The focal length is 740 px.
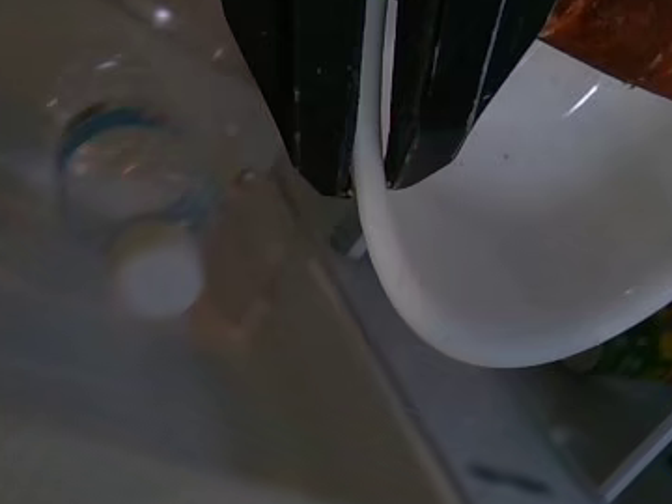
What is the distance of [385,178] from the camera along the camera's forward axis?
0.303 ft

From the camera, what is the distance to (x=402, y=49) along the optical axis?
8.0cm

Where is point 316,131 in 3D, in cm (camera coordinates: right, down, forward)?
(-0.2, -1.4, 8.4)

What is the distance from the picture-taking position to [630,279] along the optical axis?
0.467ft

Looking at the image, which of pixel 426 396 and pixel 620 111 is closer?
pixel 620 111

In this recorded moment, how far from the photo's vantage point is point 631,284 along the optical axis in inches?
5.54

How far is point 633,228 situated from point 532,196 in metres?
0.02

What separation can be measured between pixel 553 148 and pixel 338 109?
0.09 meters

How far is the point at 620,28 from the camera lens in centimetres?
12.3

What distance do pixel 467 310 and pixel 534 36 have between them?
6.0cm

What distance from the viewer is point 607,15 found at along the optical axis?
0.12 m

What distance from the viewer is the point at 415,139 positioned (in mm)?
84

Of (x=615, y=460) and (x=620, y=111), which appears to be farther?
(x=615, y=460)

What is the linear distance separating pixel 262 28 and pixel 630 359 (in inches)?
15.39

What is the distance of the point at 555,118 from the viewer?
0.527 feet

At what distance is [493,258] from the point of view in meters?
0.14

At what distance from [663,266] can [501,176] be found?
36 millimetres

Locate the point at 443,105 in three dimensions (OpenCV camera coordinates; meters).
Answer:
(0.011, -0.016, 0.080)

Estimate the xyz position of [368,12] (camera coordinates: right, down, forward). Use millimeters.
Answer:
(3, -24, 75)
